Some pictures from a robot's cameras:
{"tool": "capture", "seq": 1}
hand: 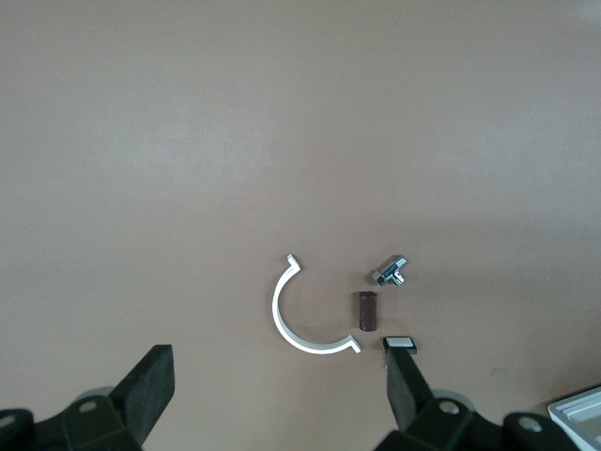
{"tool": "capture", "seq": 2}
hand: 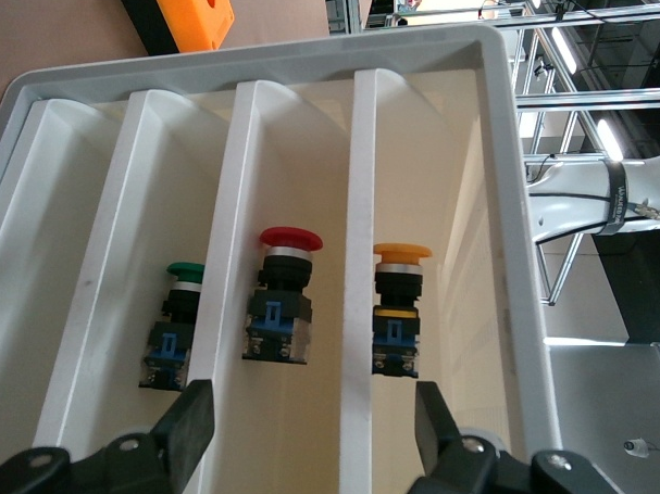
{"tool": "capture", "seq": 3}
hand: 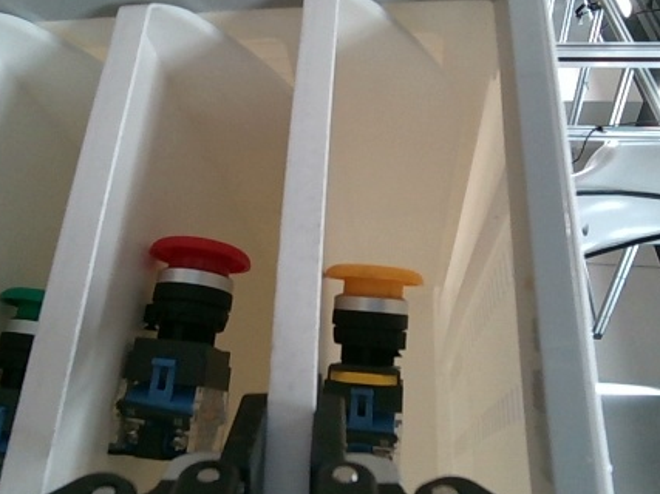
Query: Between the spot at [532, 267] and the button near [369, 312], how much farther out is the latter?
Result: 7.9 centimeters.
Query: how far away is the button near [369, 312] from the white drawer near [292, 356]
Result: 8.2 centimeters.
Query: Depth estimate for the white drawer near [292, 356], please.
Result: 15.3 centimeters.
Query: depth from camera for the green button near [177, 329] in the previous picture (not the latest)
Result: 25.3 centimeters.
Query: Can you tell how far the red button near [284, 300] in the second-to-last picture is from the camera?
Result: 23.9 centimeters.
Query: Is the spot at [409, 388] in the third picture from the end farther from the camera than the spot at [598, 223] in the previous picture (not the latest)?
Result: No.
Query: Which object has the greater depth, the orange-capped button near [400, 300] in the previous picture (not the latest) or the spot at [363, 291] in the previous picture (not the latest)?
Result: The orange-capped button near [400, 300] in the previous picture (not the latest).
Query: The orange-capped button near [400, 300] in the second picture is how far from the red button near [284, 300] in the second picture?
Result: 7.0 centimeters.
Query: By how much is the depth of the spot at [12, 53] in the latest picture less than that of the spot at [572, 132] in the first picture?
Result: 34.9 centimeters.
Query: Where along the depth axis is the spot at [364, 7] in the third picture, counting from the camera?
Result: 20.0 centimeters.
